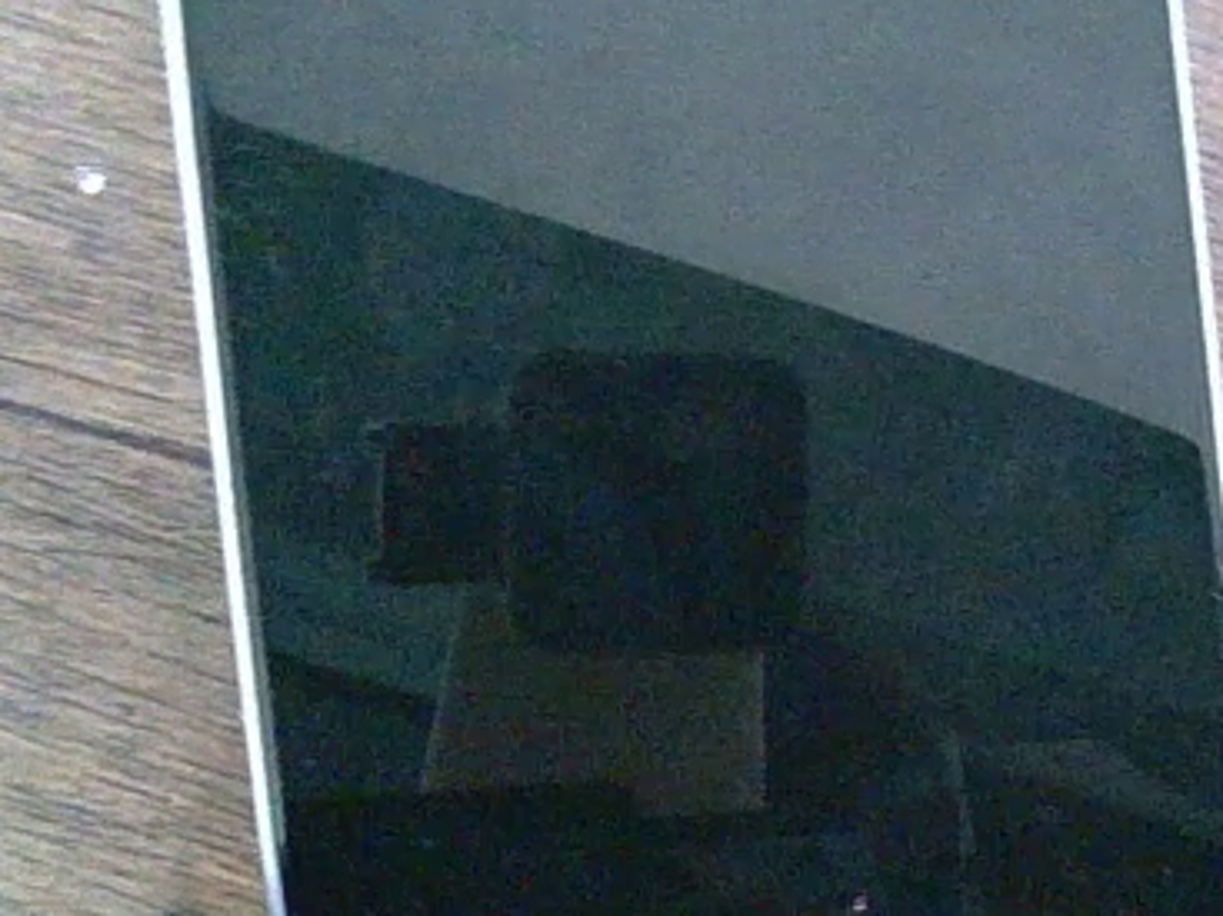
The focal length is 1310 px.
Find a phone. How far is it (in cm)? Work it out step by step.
Position in the image: (684, 104)
Opposite edges: (228, 533), (1219, 427)
Size in pixels = √((1219 − 228)² + (533 − 427)²) = 997 px
True size ≈ 7.0 cm
Distance = focal length × true size / size in pixels = 1310 × 7.0 / 997 = 9.2 cm
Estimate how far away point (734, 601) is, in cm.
9.1
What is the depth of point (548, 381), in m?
0.090
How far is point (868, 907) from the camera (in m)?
0.093
